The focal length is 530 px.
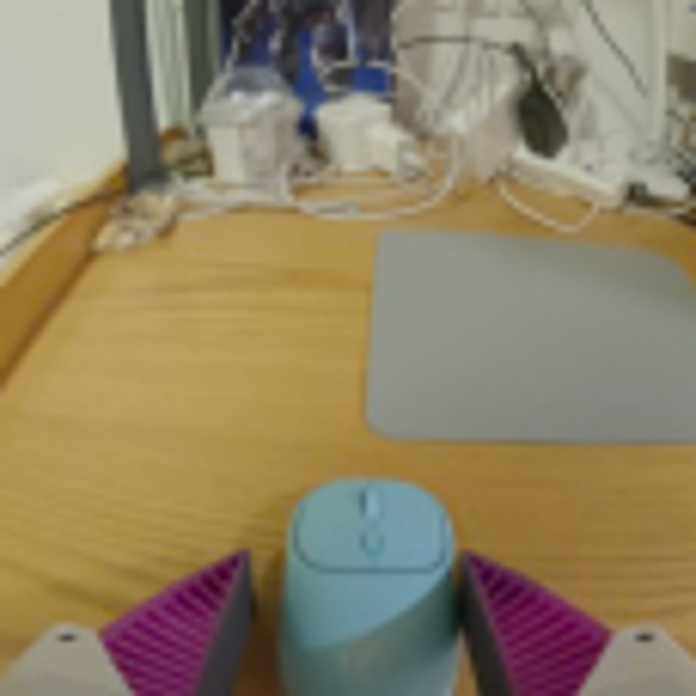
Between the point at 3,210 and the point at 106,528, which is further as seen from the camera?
the point at 3,210

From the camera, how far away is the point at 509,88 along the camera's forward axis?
45.1cm

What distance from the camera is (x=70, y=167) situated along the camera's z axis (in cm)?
69.4

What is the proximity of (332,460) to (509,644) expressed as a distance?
154mm

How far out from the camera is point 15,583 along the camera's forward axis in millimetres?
188

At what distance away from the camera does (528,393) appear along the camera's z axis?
28.3 centimetres

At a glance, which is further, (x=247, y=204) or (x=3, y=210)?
(x=3, y=210)

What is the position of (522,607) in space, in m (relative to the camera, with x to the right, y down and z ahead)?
(0.044, 0.066, 0.120)

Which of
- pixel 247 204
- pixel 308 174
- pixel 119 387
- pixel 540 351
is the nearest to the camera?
pixel 119 387

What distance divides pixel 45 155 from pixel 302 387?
0.666 meters

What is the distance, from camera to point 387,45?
0.492 metres

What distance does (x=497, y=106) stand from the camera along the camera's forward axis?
45.3 cm

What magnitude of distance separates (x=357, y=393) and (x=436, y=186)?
0.282 metres

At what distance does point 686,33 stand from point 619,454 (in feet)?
1.730

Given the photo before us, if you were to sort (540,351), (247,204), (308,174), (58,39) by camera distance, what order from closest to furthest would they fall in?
1. (540,351)
2. (247,204)
3. (308,174)
4. (58,39)

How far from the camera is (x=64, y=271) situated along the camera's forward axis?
364 mm

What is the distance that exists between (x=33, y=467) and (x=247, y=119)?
32.7 centimetres

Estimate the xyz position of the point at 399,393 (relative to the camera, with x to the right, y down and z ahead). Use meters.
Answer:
(0.028, 0.024, 0.283)

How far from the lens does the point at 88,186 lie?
410 mm

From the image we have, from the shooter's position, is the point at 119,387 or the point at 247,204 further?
the point at 247,204

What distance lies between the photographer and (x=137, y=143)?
432 millimetres

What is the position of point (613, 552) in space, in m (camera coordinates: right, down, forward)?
(0.120, 0.092, 0.207)
